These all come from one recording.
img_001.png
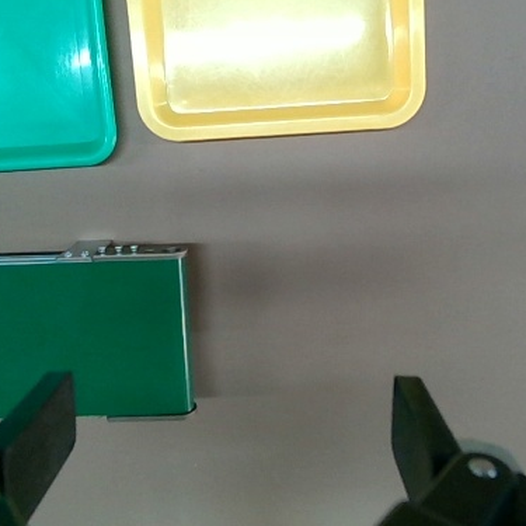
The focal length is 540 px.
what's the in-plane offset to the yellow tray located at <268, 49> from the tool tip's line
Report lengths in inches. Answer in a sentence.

The move is 0.3 inches to the right and 6.0 inches up.

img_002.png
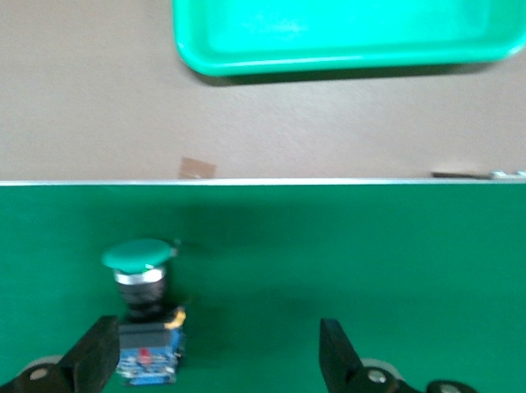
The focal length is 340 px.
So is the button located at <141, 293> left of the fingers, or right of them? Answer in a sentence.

That's left.

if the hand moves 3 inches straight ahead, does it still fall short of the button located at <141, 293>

No.

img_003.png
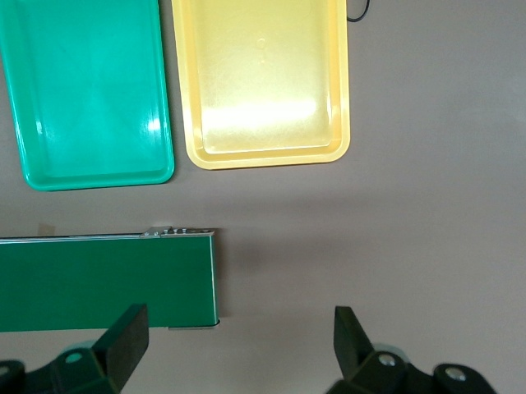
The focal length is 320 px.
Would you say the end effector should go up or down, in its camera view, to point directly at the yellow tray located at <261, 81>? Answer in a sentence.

It's up.

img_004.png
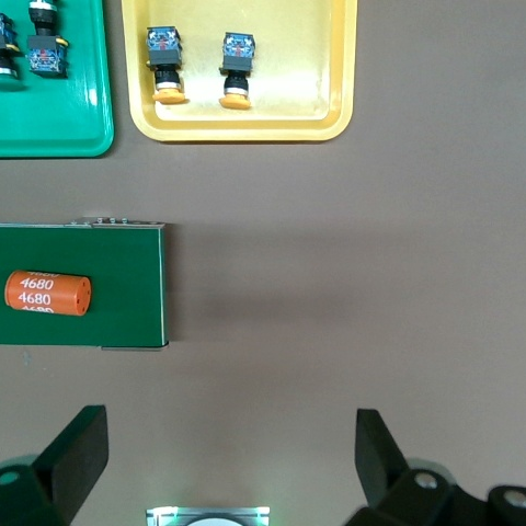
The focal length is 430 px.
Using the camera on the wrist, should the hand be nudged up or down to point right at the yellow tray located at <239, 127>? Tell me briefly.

Should be up.

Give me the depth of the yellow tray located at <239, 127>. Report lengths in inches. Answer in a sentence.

The yellow tray located at <239, 127> sits about 20.7 inches away.

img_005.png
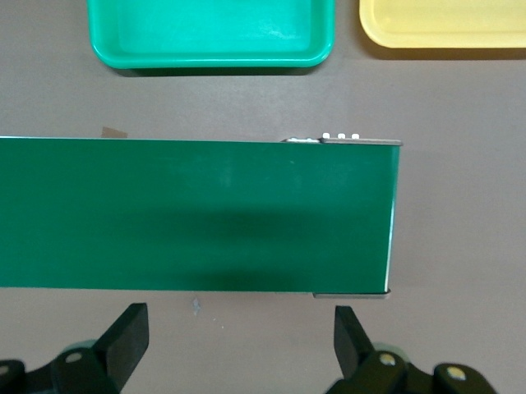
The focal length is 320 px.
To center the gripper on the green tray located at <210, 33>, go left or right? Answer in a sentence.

Pretty sure it's left.

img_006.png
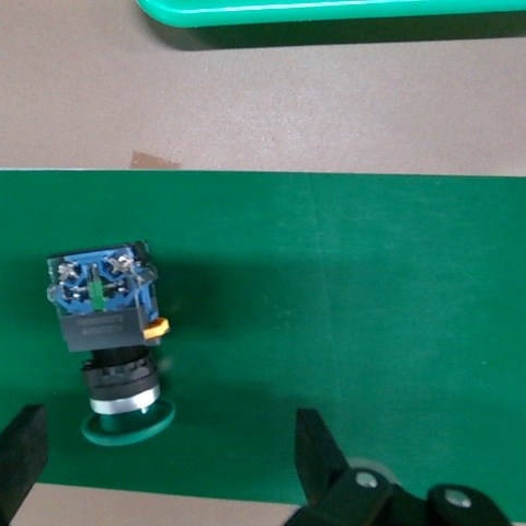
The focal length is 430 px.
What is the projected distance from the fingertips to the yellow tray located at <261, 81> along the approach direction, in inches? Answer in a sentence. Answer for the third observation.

That'd be 15.2 inches.

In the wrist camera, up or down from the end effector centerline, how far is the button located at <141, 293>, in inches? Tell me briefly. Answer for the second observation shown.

Should be 0.1 inches up.

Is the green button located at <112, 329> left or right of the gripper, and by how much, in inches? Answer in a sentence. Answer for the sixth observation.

It comes to 0.9 inches to the left.

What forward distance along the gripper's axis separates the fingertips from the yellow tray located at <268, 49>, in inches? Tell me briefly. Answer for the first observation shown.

Something like 14.7 inches.

